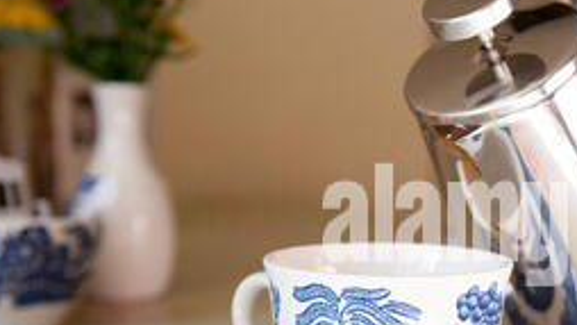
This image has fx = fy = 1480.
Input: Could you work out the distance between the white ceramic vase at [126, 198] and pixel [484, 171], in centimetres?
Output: 36.8
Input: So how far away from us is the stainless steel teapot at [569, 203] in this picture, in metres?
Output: 0.531
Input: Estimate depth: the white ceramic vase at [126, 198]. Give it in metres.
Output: 0.839
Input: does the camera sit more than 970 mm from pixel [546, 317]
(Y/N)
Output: N.
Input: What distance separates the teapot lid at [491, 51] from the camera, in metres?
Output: 0.515
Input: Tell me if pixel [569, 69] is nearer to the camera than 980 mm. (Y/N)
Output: Y.
